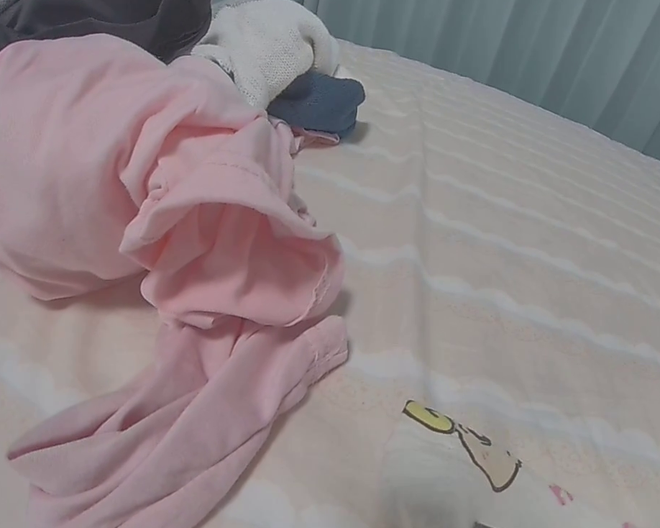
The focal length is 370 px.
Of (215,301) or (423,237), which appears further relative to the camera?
(423,237)

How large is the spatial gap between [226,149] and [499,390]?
0.148m

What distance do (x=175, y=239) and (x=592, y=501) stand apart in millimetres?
191

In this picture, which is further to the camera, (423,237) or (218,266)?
(423,237)

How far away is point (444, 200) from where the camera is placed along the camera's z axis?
0.303 metres

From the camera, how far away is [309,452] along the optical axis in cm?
12.9

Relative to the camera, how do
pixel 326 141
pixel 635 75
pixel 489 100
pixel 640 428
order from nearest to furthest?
1. pixel 640 428
2. pixel 326 141
3. pixel 489 100
4. pixel 635 75

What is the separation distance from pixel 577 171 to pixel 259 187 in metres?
0.516

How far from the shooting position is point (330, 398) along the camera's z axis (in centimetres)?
14.8

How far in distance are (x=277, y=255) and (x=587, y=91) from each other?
132.7 cm

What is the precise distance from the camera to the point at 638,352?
179 mm

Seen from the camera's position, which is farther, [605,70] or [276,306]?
[605,70]

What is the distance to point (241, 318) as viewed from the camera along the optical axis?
0.153 m

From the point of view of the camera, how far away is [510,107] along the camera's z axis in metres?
0.735

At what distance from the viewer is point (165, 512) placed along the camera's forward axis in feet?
0.330

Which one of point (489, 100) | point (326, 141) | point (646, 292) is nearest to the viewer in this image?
point (646, 292)

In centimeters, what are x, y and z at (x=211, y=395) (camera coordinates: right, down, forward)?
(-4.1, 4.1, 12.3)

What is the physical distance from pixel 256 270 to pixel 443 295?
109mm

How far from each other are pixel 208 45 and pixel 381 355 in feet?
0.768

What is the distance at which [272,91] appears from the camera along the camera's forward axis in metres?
0.298

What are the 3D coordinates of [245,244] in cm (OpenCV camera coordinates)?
(-3.1, -0.7, 14.2)

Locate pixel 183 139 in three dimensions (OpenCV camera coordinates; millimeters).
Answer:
(-51, -42, 130)

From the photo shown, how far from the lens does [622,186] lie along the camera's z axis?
47.0cm
